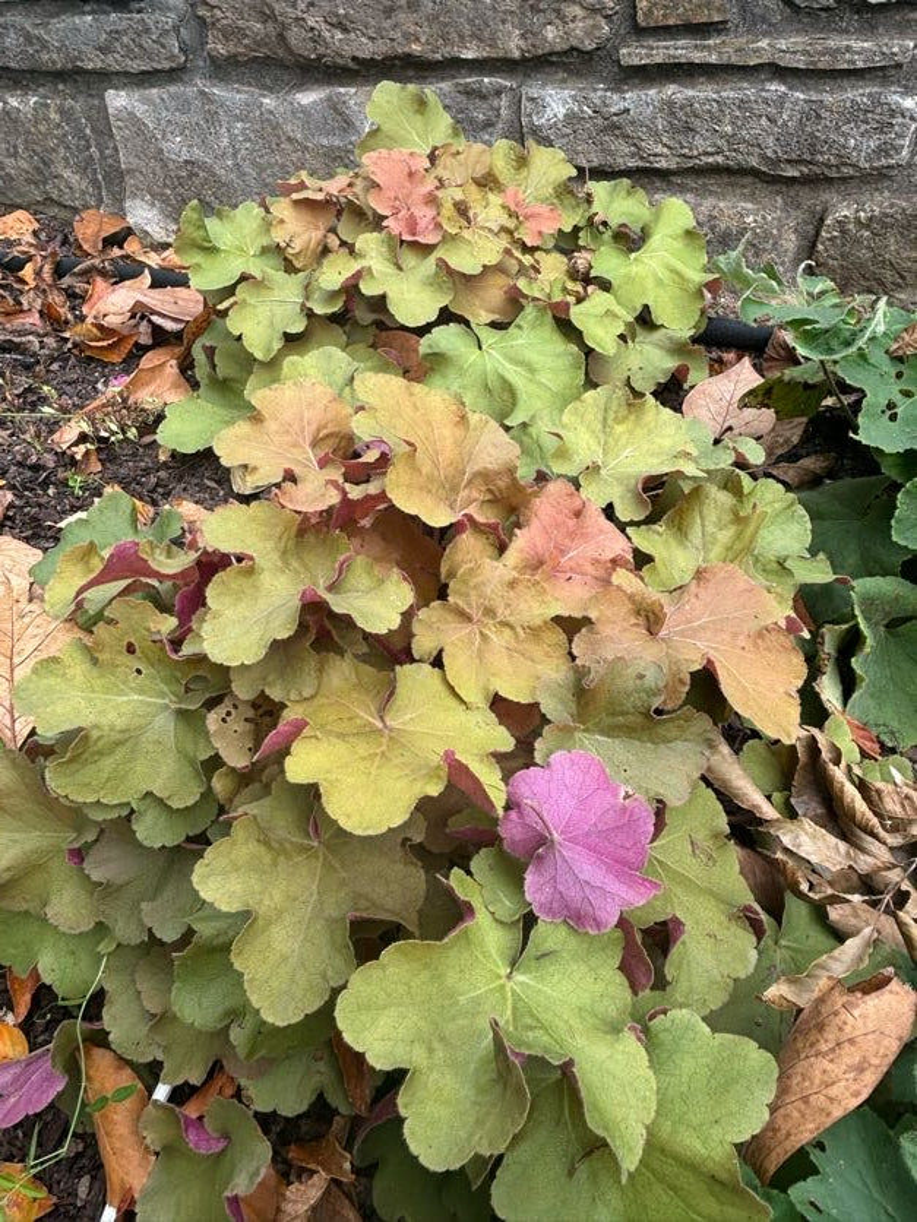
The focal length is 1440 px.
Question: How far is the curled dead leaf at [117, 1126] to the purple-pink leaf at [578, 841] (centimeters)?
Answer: About 28.3 cm

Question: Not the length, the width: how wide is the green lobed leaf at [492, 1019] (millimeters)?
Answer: About 128 mm

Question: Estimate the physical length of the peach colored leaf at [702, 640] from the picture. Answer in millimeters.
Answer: About 110 mm

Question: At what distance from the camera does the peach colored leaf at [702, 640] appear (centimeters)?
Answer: About 71.2 cm

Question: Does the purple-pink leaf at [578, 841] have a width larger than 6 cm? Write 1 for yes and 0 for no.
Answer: 1

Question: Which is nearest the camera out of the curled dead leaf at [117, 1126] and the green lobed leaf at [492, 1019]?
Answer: The green lobed leaf

